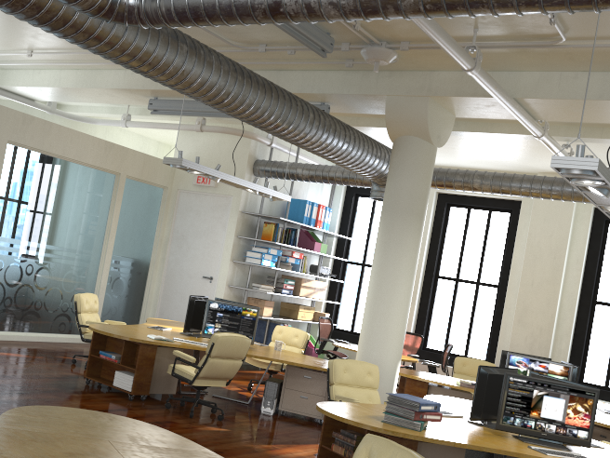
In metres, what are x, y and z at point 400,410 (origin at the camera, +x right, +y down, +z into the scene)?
(0.74, 1.48, 7.12)

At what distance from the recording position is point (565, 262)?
16041 mm

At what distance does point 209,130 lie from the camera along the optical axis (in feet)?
47.4

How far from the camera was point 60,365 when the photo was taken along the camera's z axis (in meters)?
11.0

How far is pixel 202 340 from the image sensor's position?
35.8 ft

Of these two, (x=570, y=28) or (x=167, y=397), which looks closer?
(x=570, y=28)

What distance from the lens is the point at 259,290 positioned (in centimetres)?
1480

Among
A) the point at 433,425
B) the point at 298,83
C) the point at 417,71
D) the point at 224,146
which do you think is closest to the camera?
the point at 433,425

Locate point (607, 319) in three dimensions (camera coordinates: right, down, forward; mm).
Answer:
(7251, 2235, 22802)

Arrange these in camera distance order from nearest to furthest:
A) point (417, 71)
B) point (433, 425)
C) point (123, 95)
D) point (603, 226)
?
point (433, 425), point (417, 71), point (123, 95), point (603, 226)

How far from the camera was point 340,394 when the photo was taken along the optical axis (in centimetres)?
894

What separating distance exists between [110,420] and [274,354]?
6333 millimetres

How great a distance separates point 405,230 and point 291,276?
6069mm

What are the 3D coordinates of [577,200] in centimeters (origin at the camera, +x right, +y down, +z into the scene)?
(355, -39, 1227)

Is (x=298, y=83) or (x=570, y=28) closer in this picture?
(x=570, y=28)

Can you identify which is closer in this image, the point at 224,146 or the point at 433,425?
the point at 433,425

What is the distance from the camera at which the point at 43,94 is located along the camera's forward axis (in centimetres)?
1376

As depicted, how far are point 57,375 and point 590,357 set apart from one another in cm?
1617

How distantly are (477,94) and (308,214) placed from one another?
6584 millimetres

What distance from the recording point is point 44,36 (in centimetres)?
1092

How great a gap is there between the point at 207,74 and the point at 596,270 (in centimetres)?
1046

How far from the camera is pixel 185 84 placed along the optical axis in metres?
7.67

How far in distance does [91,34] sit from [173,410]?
4.81 metres
